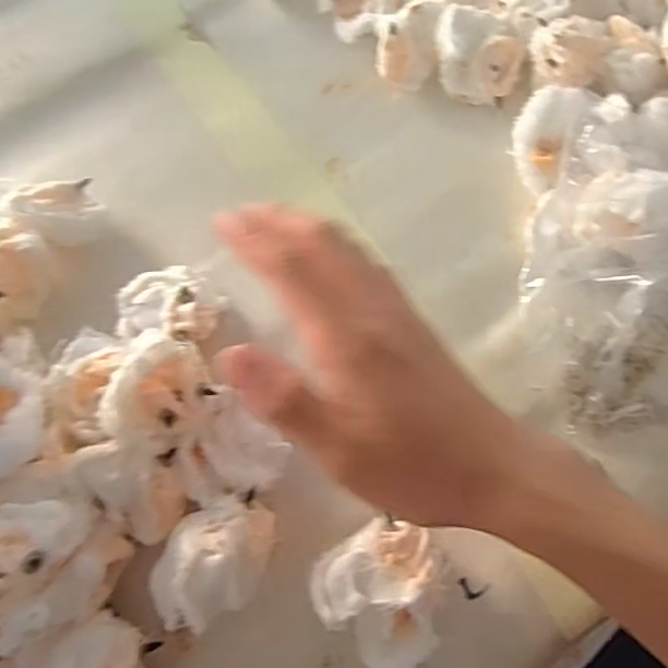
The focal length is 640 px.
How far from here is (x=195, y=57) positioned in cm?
46.8

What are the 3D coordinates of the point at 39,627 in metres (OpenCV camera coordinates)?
(-0.126, 0.124, 0.308)

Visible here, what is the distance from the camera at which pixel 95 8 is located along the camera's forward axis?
1.600ft

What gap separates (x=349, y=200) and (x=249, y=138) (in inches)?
3.54

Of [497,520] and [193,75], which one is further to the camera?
[193,75]

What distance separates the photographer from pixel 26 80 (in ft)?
1.562

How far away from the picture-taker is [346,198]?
1.357 feet

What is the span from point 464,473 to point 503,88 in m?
0.269

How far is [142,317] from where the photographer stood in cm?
37.4

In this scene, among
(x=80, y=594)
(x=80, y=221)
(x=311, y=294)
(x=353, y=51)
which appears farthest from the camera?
(x=353, y=51)

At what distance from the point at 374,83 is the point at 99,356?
25.7 centimetres

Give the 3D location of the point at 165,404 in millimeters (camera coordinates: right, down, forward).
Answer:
(-84, 33, 338)

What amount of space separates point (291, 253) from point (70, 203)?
0.208 metres

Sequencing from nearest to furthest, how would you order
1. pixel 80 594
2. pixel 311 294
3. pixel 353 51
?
pixel 311 294
pixel 80 594
pixel 353 51

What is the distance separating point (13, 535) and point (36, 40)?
0.369 m

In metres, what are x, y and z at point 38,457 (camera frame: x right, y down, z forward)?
(-0.145, 0.059, 0.341)

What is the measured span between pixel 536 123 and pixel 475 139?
1.93 inches

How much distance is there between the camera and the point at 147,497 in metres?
0.340

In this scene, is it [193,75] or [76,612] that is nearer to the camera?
[76,612]

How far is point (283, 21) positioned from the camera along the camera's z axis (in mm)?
466

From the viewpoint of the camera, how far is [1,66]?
0.481 metres

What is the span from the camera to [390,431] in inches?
10.01

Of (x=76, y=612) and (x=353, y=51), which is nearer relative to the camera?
(x=76, y=612)
